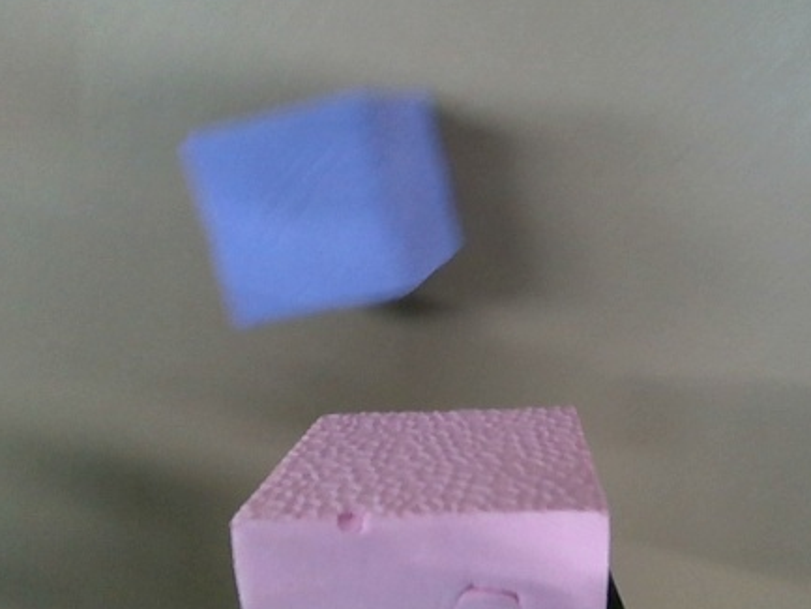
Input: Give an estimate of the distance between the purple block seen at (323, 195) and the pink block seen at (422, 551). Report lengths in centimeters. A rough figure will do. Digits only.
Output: 10
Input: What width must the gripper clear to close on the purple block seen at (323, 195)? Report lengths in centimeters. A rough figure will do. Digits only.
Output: 5
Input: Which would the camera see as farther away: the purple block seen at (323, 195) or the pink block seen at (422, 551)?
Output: purple block
